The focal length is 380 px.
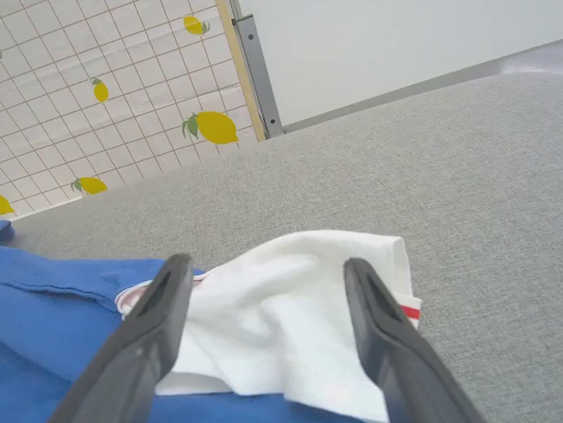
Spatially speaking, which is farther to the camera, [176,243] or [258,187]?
[258,187]

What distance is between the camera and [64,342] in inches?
7.64

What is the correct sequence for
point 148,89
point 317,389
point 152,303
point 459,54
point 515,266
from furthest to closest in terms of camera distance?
point 459,54 > point 148,89 > point 515,266 > point 317,389 > point 152,303

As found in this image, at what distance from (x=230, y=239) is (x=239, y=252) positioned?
0.053 ft

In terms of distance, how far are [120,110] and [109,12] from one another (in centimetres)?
18.6

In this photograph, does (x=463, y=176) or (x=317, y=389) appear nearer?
(x=317, y=389)

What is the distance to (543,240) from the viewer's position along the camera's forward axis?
209 mm

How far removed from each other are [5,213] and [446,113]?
0.981 metres

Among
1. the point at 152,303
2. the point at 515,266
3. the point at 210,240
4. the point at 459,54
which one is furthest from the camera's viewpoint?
the point at 459,54

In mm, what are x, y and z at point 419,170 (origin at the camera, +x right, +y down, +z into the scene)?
(98, -28, 281)

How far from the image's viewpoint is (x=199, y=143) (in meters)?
0.875

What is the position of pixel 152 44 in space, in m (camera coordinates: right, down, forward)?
(-0.251, -0.326, 0.751)

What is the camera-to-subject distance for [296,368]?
147mm

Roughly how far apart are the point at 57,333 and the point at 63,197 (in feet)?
2.628

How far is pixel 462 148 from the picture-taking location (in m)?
0.296

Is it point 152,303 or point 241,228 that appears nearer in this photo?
point 152,303

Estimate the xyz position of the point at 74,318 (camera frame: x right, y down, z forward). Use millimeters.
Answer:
(-115, 60, 204)

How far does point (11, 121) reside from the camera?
2.560ft

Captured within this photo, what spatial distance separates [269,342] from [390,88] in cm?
103.6

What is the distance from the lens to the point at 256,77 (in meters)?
0.968

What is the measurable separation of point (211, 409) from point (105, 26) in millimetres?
775

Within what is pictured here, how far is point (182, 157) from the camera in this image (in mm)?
883

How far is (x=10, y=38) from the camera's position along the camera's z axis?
700 millimetres
